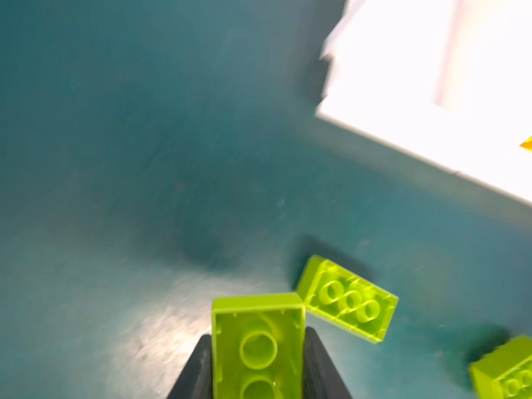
[INFO] depth of the green lego at pixel (520, 372) (cm): 20.9
[INFO] longest extent of the small lime-green plastic brick at pixel (341, 297) (cm): 7.2
